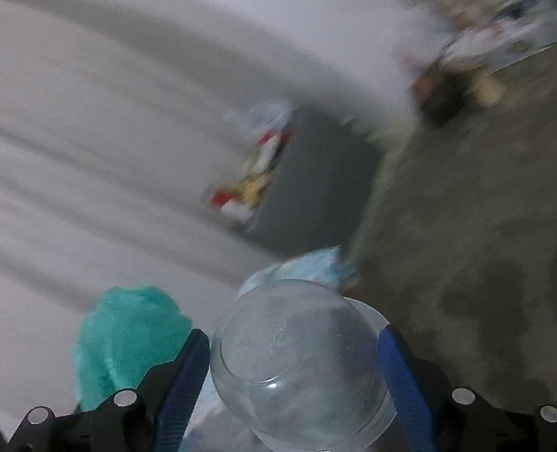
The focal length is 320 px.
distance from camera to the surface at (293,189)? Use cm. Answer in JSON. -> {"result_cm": 114.2}
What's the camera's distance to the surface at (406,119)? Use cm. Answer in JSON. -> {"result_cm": 119.0}
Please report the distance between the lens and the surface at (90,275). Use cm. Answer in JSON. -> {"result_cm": 119.0}
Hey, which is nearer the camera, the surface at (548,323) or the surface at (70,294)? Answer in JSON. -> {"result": "surface at (548,323)"}
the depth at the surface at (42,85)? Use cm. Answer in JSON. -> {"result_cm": 105.9}
